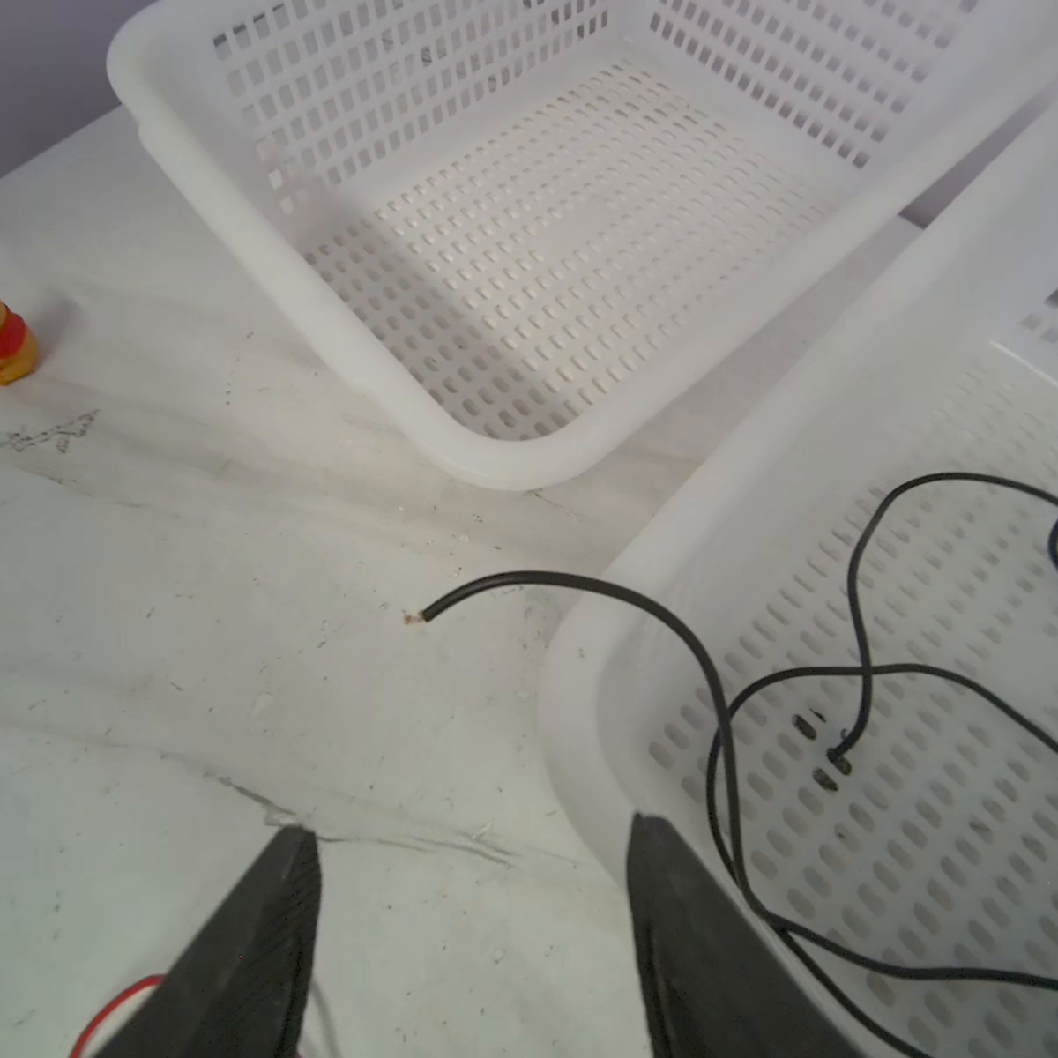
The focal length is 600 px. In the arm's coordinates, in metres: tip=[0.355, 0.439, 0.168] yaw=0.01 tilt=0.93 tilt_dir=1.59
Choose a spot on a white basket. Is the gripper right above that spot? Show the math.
White basket: pixel (528, 200)
Where the gripper would land: (466, 839)
Offset right in the image ≈ 0.036 m
Offset up in the image ≈ 0.303 m
Image right, in the arm's axes = (cos(yaw), sin(yaw)) = (cos(0.01), sin(0.01)) = (1.000, 0.010)
Image up, in the arm's axes = (-sin(yaw), cos(yaw)) = (-0.010, 1.000)
Move = offset right · image right + offset up · image up = 0.036 · (1.000, 0.010) + 0.303 · (-0.010, 1.000) = (0.033, 0.303) m
Target = tip + move = (0.355, 0.439) + (0.033, 0.303) = (0.388, 0.742) m
Length of the move = √(0.033² + 0.303²) = 0.305 m
Lined up (within 0.02 m)? 0.305 ≥ 0.02, so no
